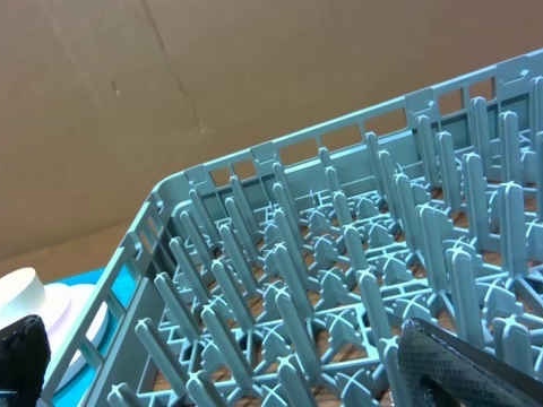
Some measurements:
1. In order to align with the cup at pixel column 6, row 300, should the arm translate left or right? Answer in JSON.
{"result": "left"}
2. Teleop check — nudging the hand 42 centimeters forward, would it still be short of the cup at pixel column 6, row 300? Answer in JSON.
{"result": false}
